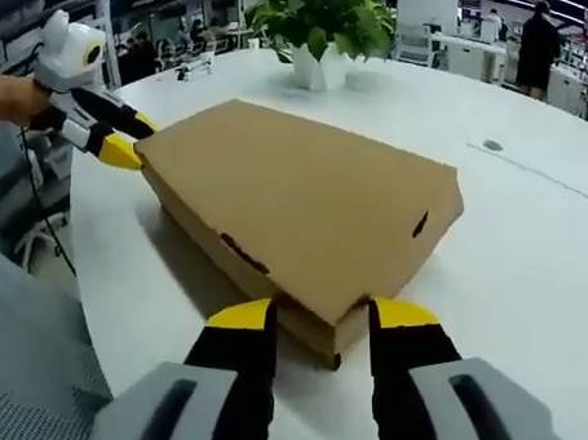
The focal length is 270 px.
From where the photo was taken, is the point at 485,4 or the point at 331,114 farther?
the point at 485,4

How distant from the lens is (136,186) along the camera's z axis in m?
0.375

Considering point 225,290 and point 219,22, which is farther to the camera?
point 219,22

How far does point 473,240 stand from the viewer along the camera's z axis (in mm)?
235

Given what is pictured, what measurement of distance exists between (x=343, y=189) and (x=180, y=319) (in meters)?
0.174

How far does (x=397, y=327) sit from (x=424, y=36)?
3.379 m

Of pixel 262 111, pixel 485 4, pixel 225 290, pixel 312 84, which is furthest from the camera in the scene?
pixel 485 4

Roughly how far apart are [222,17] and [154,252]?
22.924 ft

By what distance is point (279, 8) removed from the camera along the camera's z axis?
1.626 feet

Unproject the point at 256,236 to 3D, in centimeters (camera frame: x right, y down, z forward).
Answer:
(-2.0, 0.9, 14.6)

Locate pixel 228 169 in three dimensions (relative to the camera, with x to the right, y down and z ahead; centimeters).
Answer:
(-4.9, -3.6, 19.5)

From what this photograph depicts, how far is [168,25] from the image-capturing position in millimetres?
4650

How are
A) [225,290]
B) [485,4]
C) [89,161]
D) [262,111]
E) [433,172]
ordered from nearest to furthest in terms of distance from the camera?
[433,172] → [225,290] → [262,111] → [89,161] → [485,4]

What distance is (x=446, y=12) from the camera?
341.0 cm

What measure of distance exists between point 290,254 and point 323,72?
60.9 centimetres

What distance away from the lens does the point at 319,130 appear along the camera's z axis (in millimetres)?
221

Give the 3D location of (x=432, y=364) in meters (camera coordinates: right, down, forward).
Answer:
(0.038, 0.044, 0.064)

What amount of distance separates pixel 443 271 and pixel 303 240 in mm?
155

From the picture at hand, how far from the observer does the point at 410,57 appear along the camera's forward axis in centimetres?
260.9

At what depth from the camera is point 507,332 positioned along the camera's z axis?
0.516ft

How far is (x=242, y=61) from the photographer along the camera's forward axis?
3.821 feet

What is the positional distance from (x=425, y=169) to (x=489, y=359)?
157 millimetres

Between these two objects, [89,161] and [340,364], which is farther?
[89,161]
